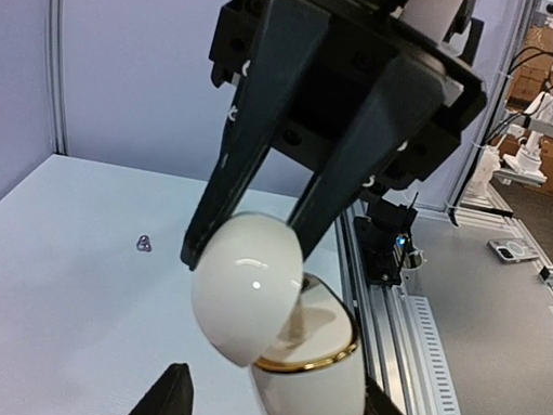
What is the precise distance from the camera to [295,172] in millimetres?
853

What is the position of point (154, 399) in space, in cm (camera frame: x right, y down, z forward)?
(-2.8, 4.5, 7.5)

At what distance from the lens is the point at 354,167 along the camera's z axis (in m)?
0.092

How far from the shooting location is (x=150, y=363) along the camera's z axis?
433 millimetres

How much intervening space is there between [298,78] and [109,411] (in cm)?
43.7

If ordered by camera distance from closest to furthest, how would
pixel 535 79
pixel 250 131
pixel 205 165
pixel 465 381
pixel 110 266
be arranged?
pixel 250 131 → pixel 465 381 → pixel 110 266 → pixel 205 165 → pixel 535 79

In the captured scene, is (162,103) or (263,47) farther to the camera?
(162,103)

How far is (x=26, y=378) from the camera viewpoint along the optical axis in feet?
1.177

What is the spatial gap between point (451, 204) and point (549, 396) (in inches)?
21.22

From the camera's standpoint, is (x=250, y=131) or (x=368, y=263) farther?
(x=368, y=263)

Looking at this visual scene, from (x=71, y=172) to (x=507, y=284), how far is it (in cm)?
100.5

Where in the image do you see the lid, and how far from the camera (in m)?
(246,288), 0.060 m

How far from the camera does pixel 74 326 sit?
1.464 ft

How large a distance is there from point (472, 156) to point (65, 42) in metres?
1.009

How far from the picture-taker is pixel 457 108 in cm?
12.2

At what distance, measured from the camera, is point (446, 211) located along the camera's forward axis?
2.942ft

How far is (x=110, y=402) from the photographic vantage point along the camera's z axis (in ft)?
1.221

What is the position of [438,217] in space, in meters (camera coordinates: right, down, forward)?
(0.413, 0.027, 0.878)
